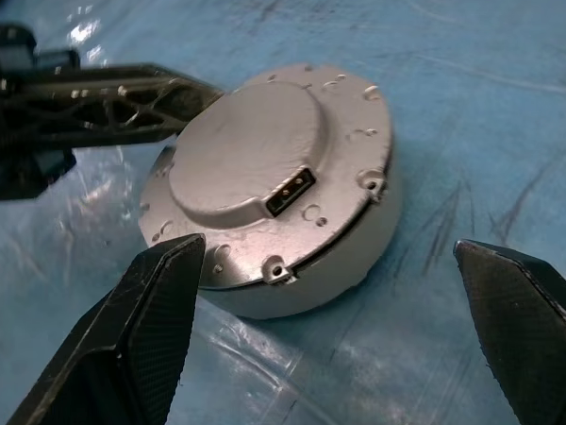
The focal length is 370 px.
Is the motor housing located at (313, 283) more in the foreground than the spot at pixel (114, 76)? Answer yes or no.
yes
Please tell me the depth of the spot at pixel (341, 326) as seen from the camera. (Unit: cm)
roughly 12.4 centimetres
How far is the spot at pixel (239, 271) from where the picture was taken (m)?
roughly 0.100 metres
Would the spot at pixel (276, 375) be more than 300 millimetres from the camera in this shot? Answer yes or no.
no
